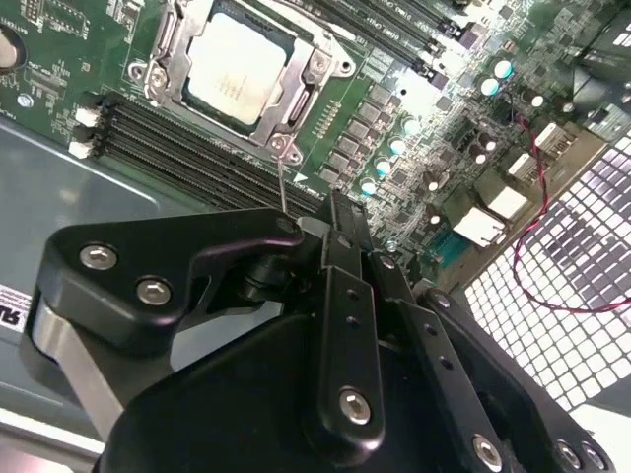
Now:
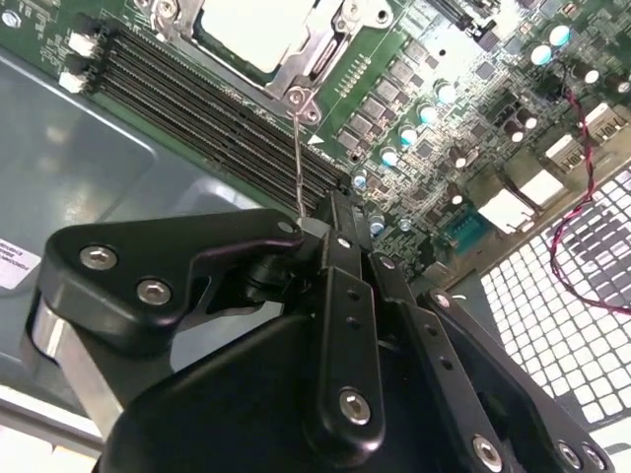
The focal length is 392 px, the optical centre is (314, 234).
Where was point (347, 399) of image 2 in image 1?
on the gripper
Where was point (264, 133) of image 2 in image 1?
[253, 176]
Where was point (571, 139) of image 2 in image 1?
[528, 156]
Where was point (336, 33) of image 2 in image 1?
[307, 85]
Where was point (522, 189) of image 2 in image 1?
[490, 205]
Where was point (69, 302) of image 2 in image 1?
on the gripper
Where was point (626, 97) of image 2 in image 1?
[574, 114]
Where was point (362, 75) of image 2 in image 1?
[335, 117]
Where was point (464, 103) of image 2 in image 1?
[430, 133]
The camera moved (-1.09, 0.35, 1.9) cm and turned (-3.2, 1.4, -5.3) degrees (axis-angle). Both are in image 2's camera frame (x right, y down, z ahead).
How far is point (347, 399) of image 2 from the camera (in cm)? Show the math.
Same point in image 1: it moves with the camera, so can't triangulate
Depth by eye ~ 6.3 cm
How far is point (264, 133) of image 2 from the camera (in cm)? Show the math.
Same point in image 1: (253, 176)
Lens distortion: small
Corrected for the turn = (253, 176) rotated by (3.2, -1.4, 5.3) degrees = (249, 147)
Parallax in x = 249 - 264 = -15 px
Pixels from centre = 249 - 314 = -65 px
Depth = (focal length * move right - pixels from centre * move ahead) / parallax = (392 * (-1.09) - (-65) * 1.9) / (-15) = (-427.28 - (-123.5)) / (-15) = -303.78 / (-15) = 20.3 cm
